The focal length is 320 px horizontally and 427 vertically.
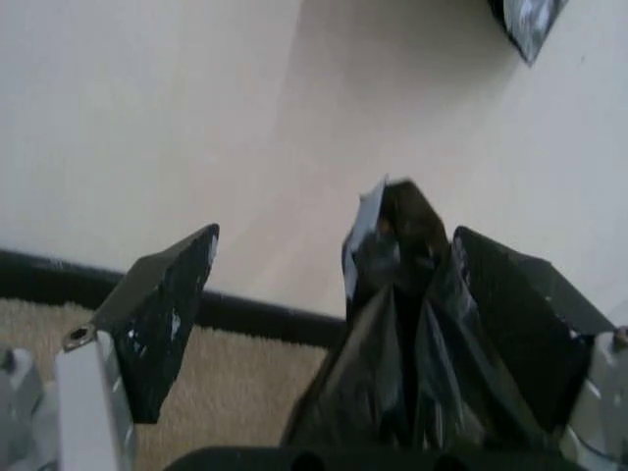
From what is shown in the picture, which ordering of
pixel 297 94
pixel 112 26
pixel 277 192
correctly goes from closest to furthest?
pixel 112 26
pixel 297 94
pixel 277 192

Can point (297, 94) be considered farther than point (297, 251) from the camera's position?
No

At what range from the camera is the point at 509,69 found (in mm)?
376

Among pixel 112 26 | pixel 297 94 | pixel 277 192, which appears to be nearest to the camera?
pixel 112 26

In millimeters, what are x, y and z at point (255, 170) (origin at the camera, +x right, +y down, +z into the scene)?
(-66, -58, 367)

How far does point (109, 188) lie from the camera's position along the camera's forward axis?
1.112ft

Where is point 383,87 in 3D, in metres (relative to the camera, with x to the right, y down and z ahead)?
(0.079, -0.125, 0.353)

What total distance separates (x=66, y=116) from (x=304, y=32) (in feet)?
0.767

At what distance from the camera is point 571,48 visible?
37.8cm

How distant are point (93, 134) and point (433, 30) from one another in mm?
356

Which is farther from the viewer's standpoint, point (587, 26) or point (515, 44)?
point (587, 26)

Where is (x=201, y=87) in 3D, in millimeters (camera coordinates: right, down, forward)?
(-109, -110, 311)

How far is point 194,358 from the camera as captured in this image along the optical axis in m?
0.429

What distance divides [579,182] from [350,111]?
0.398 meters

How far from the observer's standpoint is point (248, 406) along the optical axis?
42.6cm

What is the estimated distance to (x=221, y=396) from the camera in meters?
0.416

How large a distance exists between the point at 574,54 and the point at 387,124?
0.238 metres

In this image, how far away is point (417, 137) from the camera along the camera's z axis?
0.393m

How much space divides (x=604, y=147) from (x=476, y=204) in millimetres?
200

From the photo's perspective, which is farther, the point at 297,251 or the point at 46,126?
the point at 297,251

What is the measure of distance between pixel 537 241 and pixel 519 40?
0.329 m

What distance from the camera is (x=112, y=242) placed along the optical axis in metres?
0.371

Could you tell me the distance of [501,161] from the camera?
439 mm
